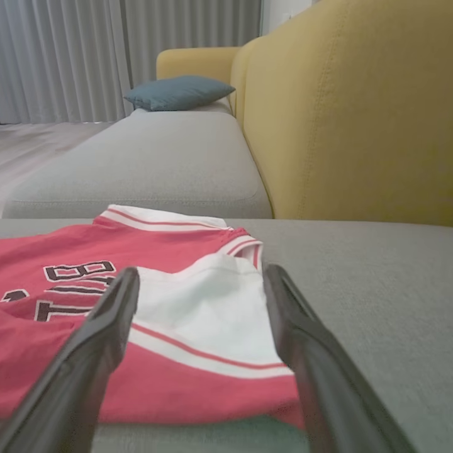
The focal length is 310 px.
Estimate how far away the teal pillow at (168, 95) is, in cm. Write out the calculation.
True span ~ 55.3 cm
Opposite edges: (130, 102), (228, 85)
Span in pixels = sqrt((228 - 130)**2 + (102 - 85)**2) = 99 px
Depth = focal length * true span / span in pixels = 310 * 55.3 / 99 = 173.2 cm
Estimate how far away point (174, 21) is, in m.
3.142
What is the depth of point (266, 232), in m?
0.382
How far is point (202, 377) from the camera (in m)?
0.183
